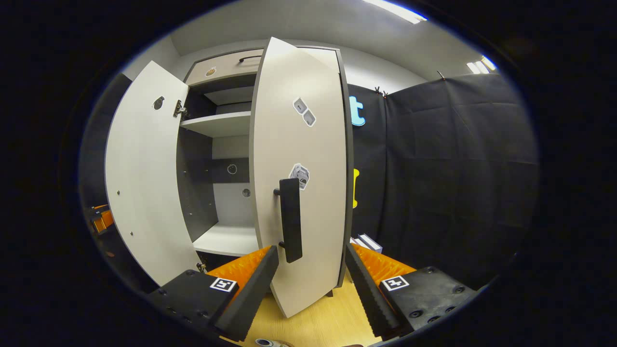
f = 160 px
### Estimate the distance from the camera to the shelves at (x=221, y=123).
393 mm

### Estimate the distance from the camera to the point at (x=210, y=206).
536 mm

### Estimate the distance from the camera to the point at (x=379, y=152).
1159 mm

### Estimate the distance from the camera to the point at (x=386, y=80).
1158 mm

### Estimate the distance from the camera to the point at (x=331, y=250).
369 mm

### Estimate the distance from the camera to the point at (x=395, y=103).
1034 mm

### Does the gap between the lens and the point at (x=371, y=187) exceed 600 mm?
yep

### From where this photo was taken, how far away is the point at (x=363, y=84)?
1088 mm

